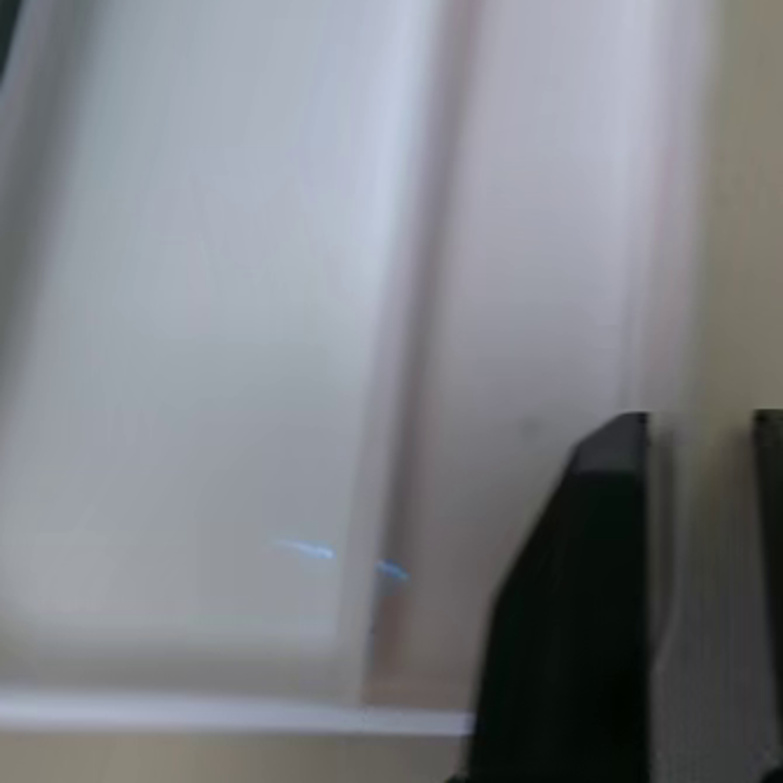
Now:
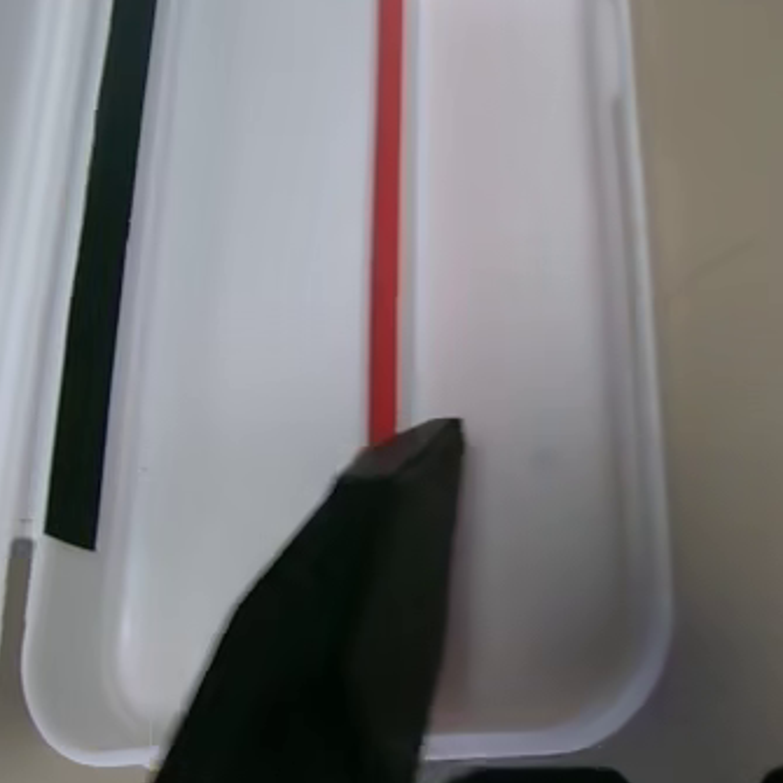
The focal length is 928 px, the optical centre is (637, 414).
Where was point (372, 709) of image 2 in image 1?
on the gripper
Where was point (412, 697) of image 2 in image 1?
on the gripper
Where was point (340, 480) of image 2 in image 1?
on the gripper
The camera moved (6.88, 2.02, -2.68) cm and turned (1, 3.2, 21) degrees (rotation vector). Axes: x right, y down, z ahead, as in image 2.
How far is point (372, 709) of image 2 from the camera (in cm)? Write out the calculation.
In image 1: it moves with the camera, so can't triangulate
Depth by eye ≈ 8.7 cm
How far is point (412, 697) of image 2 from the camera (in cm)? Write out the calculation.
In image 1: it moves with the camera, so can't triangulate
Depth by eye ≈ 9.9 cm
